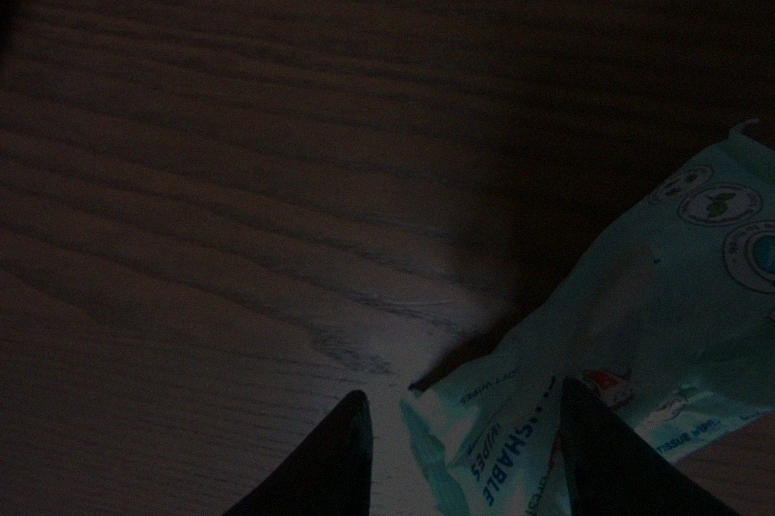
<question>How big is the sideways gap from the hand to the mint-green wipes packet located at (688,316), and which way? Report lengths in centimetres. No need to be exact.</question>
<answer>5 centimetres right</answer>
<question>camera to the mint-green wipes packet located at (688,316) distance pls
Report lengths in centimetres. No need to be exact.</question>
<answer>10 centimetres</answer>
